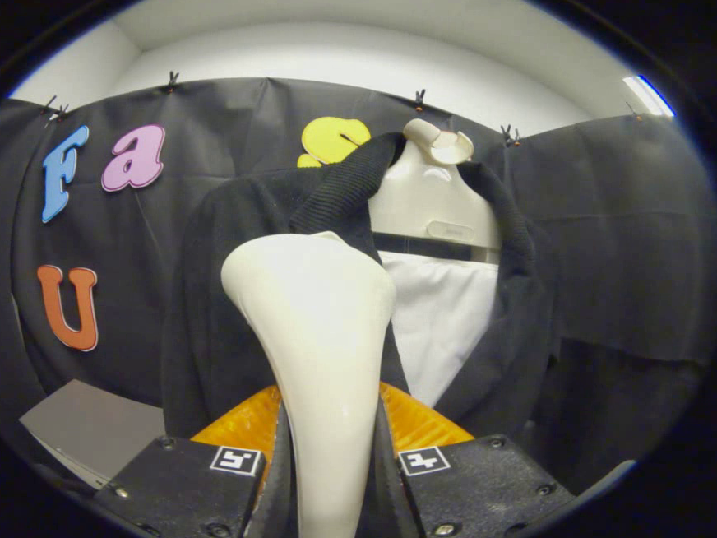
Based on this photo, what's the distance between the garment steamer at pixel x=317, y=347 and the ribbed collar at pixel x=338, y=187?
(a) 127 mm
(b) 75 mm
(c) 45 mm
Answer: (a) 127 mm
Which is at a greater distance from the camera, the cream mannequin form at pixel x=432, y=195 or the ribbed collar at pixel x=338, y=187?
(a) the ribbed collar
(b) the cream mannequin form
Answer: (b) the cream mannequin form
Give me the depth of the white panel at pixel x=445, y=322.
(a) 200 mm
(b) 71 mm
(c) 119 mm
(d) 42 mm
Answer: (a) 200 mm
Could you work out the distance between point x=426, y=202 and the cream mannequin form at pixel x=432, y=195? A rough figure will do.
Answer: 13 mm
